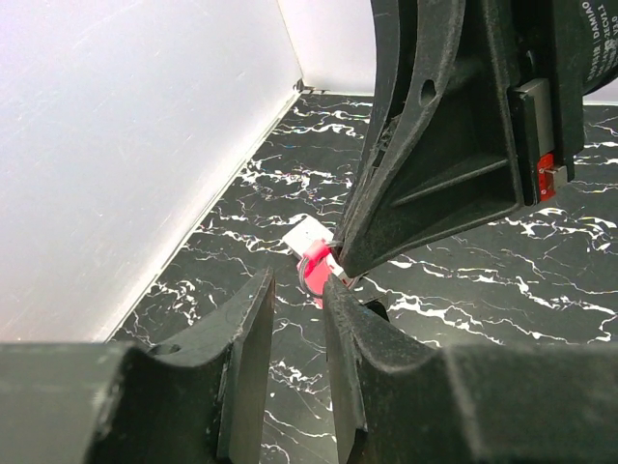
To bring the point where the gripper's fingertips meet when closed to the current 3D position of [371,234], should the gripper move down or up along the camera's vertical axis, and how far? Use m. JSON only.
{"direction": "up", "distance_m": 0.019}

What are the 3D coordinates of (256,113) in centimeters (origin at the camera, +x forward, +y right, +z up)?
(77.5, -9.3, 24.7)

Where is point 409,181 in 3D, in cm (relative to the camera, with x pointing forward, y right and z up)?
(15.5, 4.4, 2.2)

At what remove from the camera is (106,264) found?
1.891 feet

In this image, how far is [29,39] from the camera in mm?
446

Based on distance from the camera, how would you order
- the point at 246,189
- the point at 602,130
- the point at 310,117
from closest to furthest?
the point at 602,130, the point at 246,189, the point at 310,117

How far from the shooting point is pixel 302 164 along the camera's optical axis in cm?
67.7

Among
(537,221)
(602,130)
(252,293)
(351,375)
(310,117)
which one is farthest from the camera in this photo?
(310,117)

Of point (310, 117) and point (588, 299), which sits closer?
point (588, 299)

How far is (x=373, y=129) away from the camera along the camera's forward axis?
16.7 centimetres

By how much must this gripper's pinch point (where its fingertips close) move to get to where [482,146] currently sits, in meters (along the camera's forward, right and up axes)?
(0.004, 0.076, 0.055)

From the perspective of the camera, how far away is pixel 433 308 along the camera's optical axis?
0.44m

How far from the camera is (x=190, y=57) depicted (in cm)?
62.5

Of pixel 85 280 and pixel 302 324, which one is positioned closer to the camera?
pixel 302 324

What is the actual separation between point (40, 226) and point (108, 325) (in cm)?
18.1

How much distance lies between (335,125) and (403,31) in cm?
58.3

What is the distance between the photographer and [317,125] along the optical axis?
736 mm

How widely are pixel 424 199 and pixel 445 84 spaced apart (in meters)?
0.05

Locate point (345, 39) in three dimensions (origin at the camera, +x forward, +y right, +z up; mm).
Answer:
(732, 84, 380)

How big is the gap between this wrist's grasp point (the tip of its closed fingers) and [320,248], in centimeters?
2.3

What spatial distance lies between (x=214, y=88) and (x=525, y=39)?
0.63 metres

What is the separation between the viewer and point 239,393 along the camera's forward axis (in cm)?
6.9

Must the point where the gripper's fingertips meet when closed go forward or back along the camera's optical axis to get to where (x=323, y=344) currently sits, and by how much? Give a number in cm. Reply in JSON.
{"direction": "forward", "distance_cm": 30.8}

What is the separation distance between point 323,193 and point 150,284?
0.32m

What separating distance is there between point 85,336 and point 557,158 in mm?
629

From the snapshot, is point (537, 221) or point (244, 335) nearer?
point (244, 335)

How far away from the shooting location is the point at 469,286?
443 mm
